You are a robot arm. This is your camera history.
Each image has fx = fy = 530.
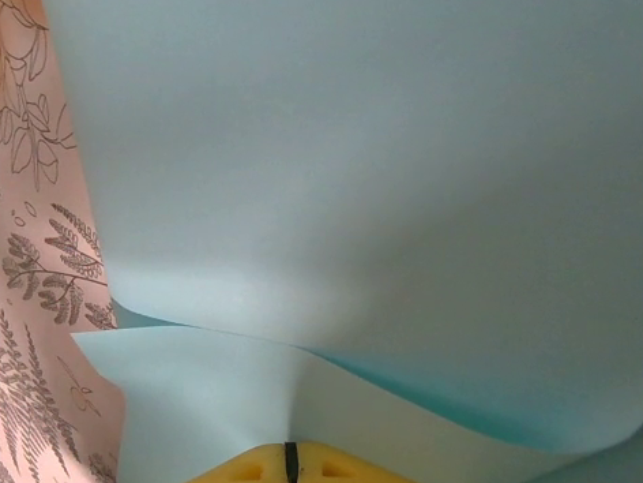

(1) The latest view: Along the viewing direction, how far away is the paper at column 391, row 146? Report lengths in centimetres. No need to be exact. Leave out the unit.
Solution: 6
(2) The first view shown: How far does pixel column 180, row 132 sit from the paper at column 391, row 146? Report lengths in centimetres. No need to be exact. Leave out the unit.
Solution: 4
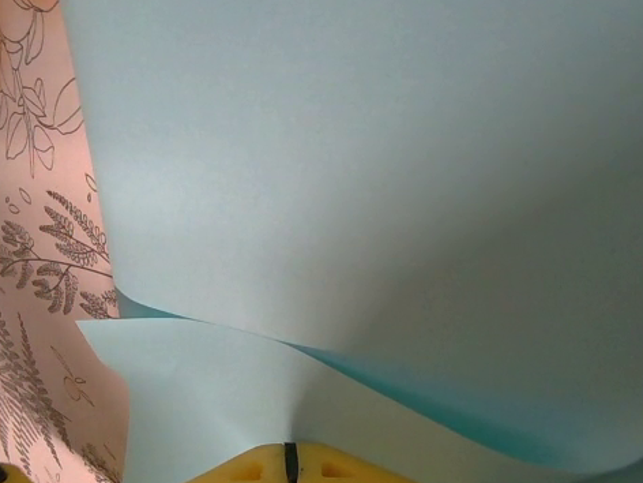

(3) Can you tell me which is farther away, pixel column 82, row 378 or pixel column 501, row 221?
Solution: pixel column 82, row 378
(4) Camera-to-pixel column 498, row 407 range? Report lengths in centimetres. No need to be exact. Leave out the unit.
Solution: 7
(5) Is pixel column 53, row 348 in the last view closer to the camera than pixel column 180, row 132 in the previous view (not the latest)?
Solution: No
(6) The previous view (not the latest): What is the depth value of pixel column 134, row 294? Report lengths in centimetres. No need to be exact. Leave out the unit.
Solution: 11
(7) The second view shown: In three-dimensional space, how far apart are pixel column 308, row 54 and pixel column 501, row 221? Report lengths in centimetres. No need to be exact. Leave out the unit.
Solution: 3
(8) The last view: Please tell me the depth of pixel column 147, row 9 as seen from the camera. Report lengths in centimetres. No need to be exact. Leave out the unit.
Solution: 8
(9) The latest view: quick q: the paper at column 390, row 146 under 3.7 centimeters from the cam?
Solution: No
